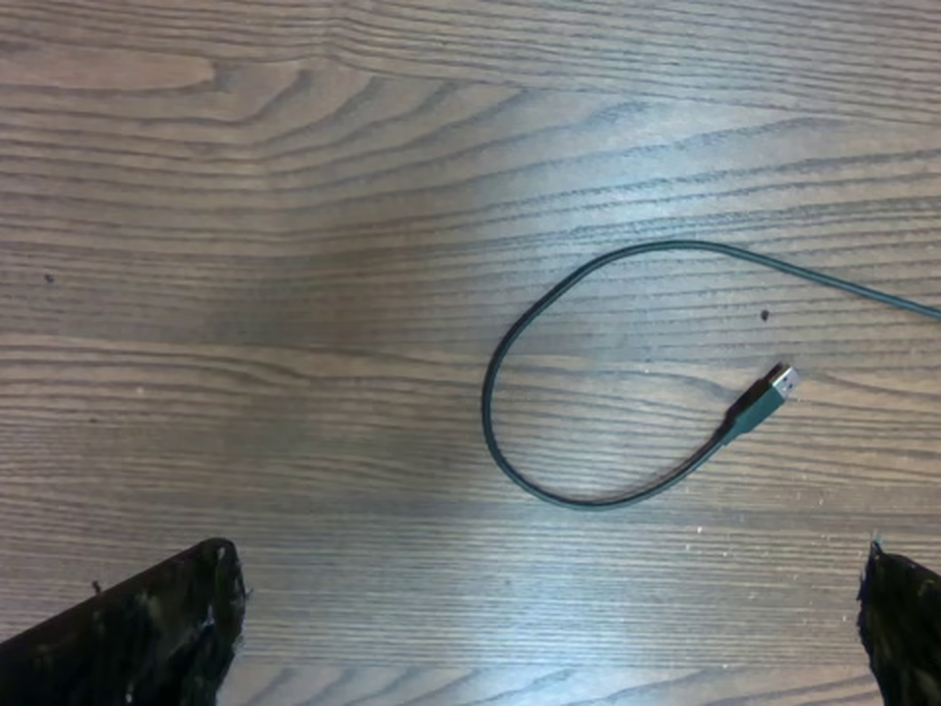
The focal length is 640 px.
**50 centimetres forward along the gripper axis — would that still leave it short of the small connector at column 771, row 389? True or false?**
false

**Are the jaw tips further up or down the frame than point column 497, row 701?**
up

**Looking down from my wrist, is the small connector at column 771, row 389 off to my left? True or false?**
false

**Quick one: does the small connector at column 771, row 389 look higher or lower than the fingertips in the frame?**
higher

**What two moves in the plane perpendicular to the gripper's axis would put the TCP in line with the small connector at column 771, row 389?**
right 10.2 centimetres and down 8.0 centimetres

